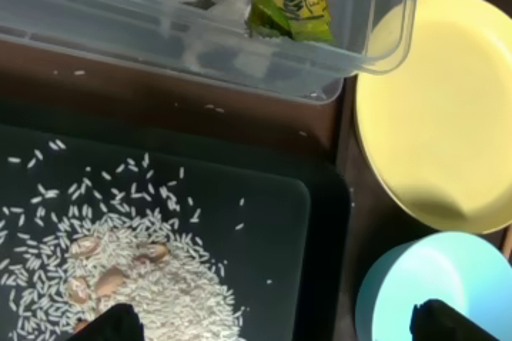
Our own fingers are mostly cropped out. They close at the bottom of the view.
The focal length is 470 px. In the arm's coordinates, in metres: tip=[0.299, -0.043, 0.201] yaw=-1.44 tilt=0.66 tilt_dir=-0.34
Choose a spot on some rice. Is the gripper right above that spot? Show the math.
Rice: pixel (141, 290)
Spot straight below the gripper: (161, 252)
Offset right in the image ≈ -0.011 m
Offset up in the image ≈ -0.022 m
Image right, in the arm's axes = (cos(yaw), sin(yaw)) = (cos(-1.44), sin(-1.44)) = (0.130, -0.991)
Image up, in the arm's axes = (-sin(yaw), cos(yaw)) = (0.991, 0.130)
Move = offset right * image right + offset up * image up = -0.011 * (0.130, -0.991) + (-0.022) * (0.991, 0.130) = (-0.023, 0.008) m
New position = tip + move = (0.299, -0.043) + (-0.023, 0.008) = (0.276, -0.035) m
Length of the move = sqrt((-0.023)^2 + 0.008^2) = 0.024 m
Lined up (within 0.02 m)? 0.024 >= 0.02, so no
